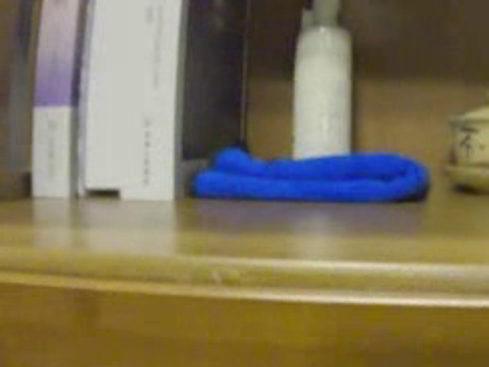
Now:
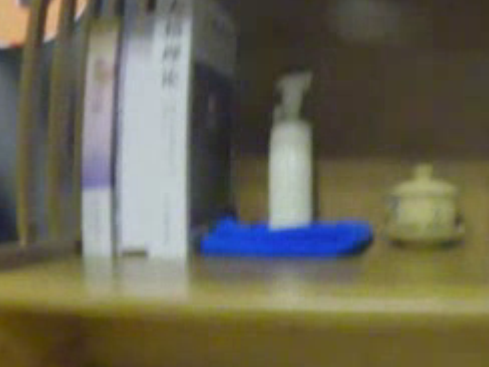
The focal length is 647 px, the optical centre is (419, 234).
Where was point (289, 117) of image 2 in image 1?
[323, 22]
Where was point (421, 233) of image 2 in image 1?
out of view
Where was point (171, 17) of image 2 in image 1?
out of view
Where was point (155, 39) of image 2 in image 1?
out of view
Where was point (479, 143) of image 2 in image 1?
out of view
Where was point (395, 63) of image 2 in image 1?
out of view
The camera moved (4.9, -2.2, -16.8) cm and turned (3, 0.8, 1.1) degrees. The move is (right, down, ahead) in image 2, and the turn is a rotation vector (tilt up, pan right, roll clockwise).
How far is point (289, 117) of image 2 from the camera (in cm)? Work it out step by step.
In image 1: (323, 22)
Lens distortion: too large to triangulate
Depth: about 65.0 cm
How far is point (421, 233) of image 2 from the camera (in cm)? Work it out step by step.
In image 1: out of view, so can't triangulate
Depth: about 61.5 cm
